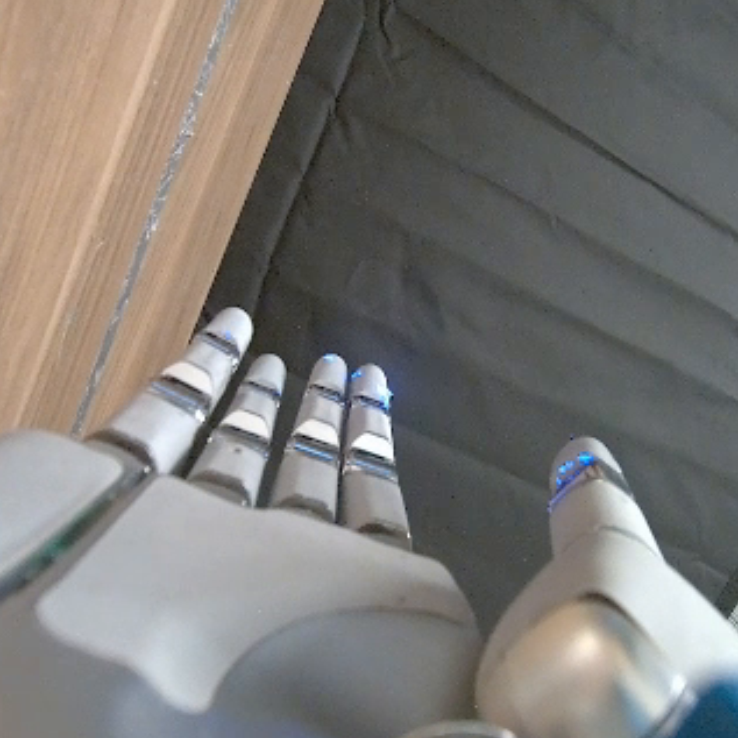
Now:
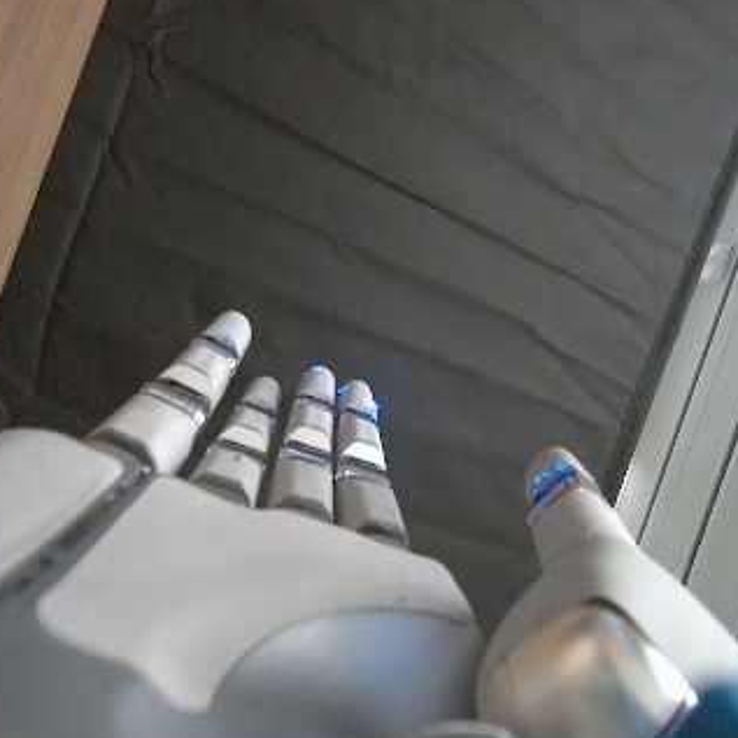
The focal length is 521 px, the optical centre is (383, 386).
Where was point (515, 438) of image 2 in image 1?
[701, 439]
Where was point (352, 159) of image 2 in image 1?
[578, 129]
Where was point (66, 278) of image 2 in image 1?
[284, 238]
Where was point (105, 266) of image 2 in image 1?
[321, 229]
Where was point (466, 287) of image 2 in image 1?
[677, 276]
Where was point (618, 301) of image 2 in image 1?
out of view
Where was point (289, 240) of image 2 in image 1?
[502, 214]
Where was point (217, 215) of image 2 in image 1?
[433, 182]
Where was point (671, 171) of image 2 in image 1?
out of view
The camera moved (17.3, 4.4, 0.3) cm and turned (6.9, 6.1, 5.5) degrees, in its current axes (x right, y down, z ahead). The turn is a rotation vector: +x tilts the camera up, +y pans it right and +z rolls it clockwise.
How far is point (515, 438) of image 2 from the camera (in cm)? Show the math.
Match in image 1: (701, 439)
Lens distortion: small
With the camera's turn undone = (701, 439) rotated by (-6.9, -6.1, -5.5) degrees = (640, 471)
Parallax in x = 640 - 515 = 125 px
Pixels from centre = 640 - 383 = 257 px
Depth = (focal length * move right - pixels from centre * move ahead) / parallax = (521 * 17.3 - 257 * 0.3) / 125 = (9013.3 - 77.1) / 125 = 8936.2 / 125 = 71.5 cm
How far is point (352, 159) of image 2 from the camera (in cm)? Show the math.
Match in image 1: (578, 129)
Lens distortion: small, but non-square pixels can throw off triangulation
Depth by eye ~ 65.0 cm
